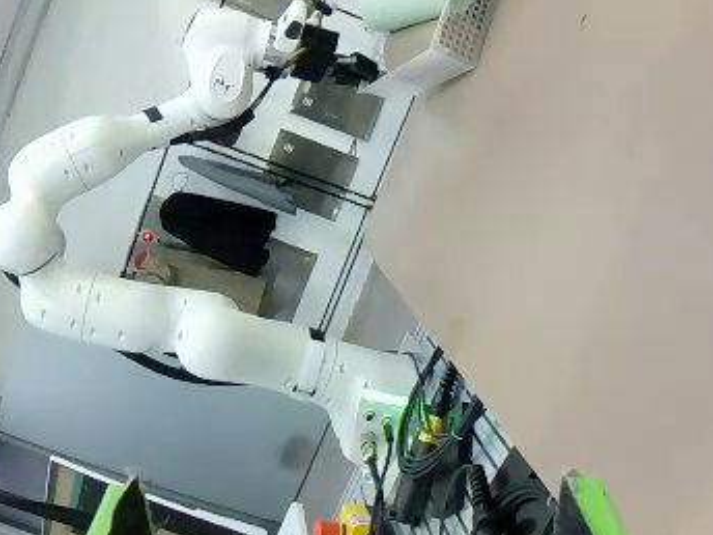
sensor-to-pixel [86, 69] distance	379.6 centimetres
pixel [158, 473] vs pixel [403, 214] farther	pixel [158, 473]
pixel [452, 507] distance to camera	90.1 centimetres
